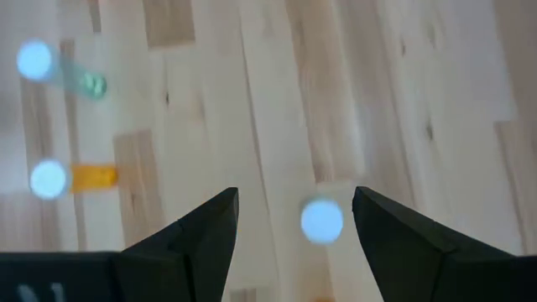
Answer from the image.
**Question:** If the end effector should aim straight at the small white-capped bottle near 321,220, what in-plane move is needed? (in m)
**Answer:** Right 0.020m and down 0.044m.

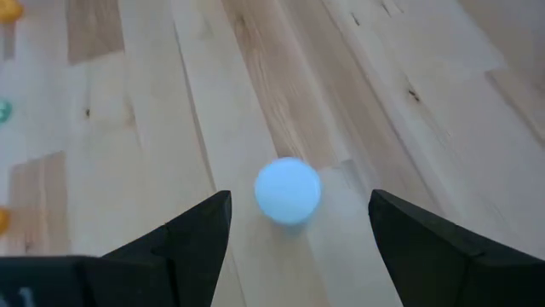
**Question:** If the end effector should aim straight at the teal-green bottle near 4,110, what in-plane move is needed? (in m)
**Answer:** Left 0.214m and up 0.015m.

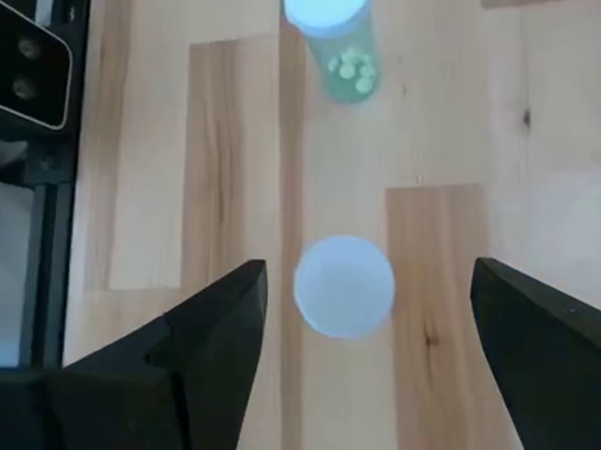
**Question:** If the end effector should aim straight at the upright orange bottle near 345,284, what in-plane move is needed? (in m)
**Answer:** Left 0.007m and down 0.005m.

